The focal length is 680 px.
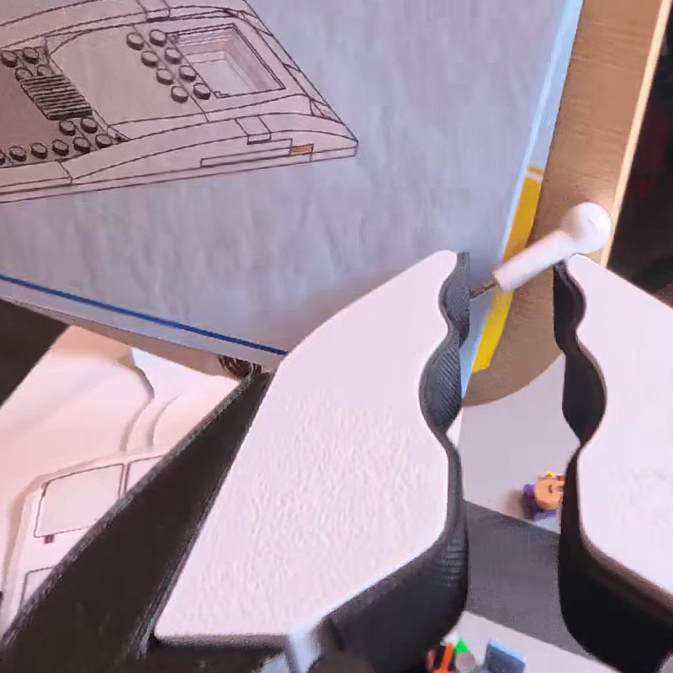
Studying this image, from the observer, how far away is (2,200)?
0.604ft

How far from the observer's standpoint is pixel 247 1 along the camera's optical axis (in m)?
0.141

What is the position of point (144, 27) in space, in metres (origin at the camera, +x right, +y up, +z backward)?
(-0.036, 0.064, -0.152)

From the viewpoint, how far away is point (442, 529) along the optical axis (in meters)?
0.073

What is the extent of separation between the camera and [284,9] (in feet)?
0.452

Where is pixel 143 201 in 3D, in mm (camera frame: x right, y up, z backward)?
(-39, 31, -167)

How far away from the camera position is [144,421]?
1.211 feet

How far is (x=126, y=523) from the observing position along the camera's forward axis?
0.083 metres

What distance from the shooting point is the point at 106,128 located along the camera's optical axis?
164mm

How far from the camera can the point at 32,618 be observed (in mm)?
75

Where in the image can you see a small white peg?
(550, 250)
